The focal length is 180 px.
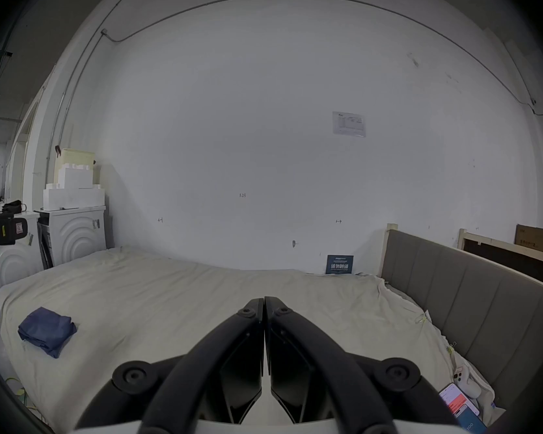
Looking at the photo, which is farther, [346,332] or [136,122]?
[136,122]

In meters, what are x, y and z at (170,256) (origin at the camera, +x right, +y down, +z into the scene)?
(-0.761, 0.298, 1.237)

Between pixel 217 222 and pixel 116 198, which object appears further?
pixel 116 198

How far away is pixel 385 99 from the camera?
98.2cm

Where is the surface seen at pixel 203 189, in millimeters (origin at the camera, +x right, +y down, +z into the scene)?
(-456, -188, 1171)

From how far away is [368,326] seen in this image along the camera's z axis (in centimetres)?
53.0

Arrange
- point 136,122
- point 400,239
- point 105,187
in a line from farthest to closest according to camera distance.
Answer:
point 105,187, point 136,122, point 400,239

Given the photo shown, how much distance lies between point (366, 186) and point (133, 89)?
220.8cm

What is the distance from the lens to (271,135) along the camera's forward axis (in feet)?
3.604

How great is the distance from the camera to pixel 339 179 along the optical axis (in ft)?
3.553

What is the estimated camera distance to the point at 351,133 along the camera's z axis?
3.432ft

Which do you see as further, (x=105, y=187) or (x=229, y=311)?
(x=105, y=187)

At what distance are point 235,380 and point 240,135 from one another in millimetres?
1230

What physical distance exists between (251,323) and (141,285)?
0.927 meters

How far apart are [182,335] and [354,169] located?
1211 mm

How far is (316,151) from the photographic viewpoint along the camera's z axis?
108.1 cm

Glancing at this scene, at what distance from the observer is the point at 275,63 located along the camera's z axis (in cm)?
104.3

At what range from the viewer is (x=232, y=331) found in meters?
0.068

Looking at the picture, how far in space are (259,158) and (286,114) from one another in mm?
347

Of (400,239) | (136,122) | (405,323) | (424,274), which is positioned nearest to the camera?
(405,323)

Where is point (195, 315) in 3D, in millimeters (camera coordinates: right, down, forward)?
(-280, 363, 583)

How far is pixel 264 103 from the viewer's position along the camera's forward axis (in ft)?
3.549

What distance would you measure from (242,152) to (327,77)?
0.815 meters
